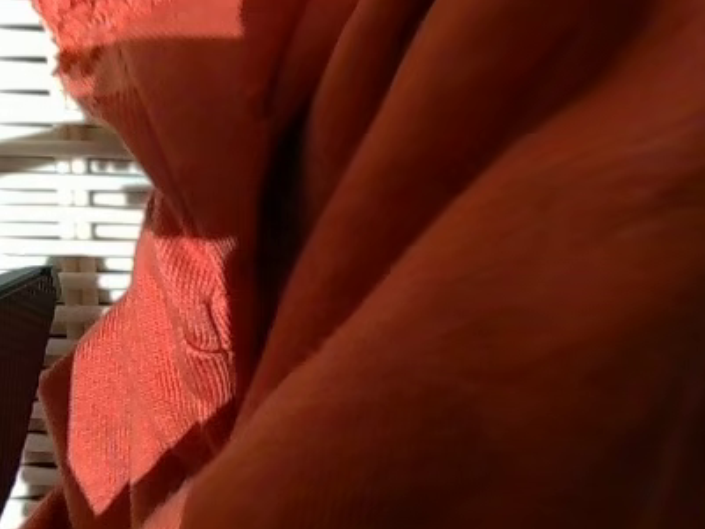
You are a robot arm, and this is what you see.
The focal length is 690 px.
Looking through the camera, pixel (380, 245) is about 8 cm away.
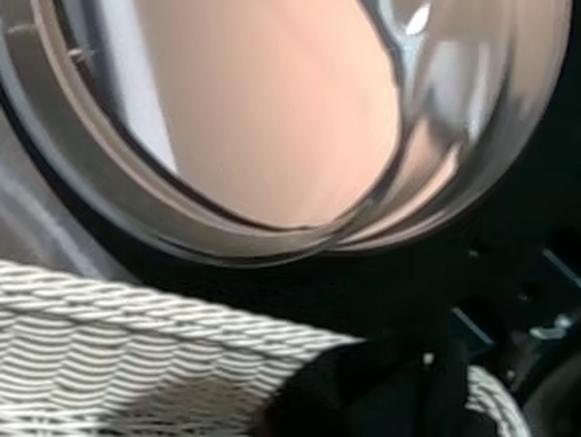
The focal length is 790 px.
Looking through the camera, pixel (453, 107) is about 35 cm away.
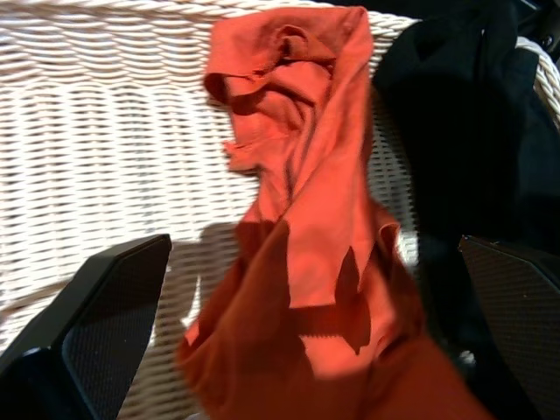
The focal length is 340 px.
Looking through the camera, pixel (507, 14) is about 23 cm away.
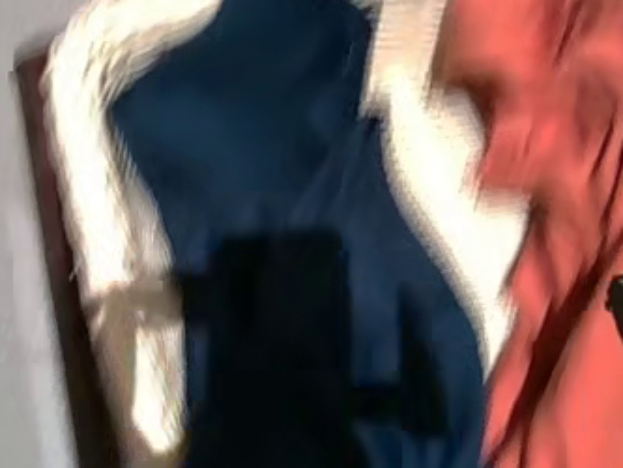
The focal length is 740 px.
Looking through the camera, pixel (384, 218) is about 30 cm away.
